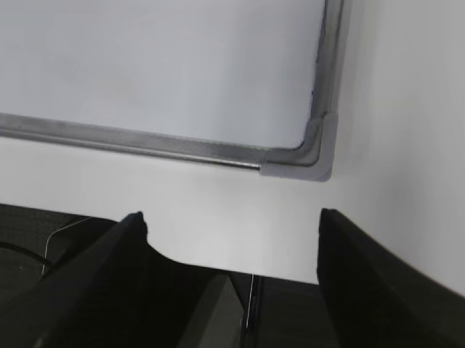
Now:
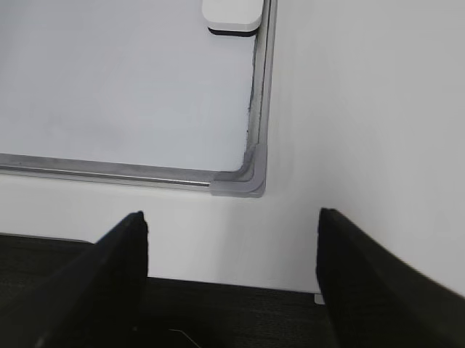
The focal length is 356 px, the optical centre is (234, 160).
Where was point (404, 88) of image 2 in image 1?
out of view
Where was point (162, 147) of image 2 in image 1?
[197, 110]
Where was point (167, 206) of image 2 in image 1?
[206, 188]
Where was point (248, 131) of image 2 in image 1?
[313, 93]
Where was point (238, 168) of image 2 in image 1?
[298, 145]
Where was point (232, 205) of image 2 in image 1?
[287, 190]
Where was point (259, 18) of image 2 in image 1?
out of view
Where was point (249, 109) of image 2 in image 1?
[316, 61]
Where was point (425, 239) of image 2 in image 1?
out of view
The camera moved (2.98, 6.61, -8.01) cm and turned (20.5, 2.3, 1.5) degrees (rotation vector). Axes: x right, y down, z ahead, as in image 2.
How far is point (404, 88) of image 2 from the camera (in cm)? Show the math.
Same point in image 1: out of view, so can't triangulate
Depth by eye ≈ 33.6 cm
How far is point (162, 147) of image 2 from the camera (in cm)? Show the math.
Same point in image 1: (197, 110)
Lens distortion: small
Corrected for the turn = (197, 110) rotated by (-20.5, -2.3, -1.5) degrees = (182, 240)
Disparity in y = 240 - 147 = 93 px
Pixels from centre = 240 - 160 = 80 px
Depth = (focal length · move down - pixels from centre · move ahead) / disparity = (356 · 6.61 - 80 · (-8.01)) / 93 = (2353.16 - (-640.8)) / 93 = 2993.96 / 93 = 32.2 cm
